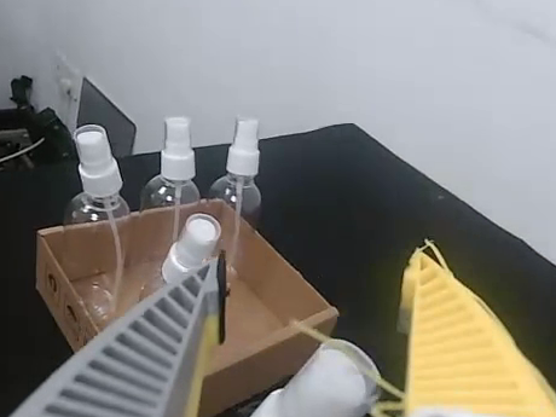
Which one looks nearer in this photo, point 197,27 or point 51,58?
point 197,27

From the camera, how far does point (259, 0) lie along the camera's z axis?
939 mm

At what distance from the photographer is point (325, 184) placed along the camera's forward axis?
27.70 inches

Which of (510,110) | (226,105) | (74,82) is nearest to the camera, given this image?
(510,110)

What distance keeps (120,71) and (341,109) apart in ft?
2.16

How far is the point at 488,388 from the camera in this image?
87 mm

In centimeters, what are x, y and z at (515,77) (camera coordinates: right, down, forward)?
(29.7, -16.3, 67.8)

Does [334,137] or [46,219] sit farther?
[334,137]

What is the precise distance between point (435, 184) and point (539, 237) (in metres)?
0.15

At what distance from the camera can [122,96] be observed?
4.305 ft

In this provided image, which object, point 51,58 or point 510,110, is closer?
point 510,110

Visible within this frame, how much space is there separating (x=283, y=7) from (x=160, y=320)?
34.66 inches

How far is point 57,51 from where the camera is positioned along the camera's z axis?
1.50 m

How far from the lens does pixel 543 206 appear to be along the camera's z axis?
0.69m

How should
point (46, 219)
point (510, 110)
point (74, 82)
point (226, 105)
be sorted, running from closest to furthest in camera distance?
1. point (46, 219)
2. point (510, 110)
3. point (226, 105)
4. point (74, 82)

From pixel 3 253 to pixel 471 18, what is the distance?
603 millimetres

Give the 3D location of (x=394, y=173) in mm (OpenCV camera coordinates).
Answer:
(167, -50, 785)

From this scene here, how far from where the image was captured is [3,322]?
1.345ft

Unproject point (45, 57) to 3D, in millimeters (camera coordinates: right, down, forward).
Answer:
(-661, -430, 1550)

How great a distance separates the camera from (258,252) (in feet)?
1.59

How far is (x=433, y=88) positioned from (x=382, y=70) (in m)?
0.09

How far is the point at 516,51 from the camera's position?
66.9cm

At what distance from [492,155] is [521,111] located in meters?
0.07
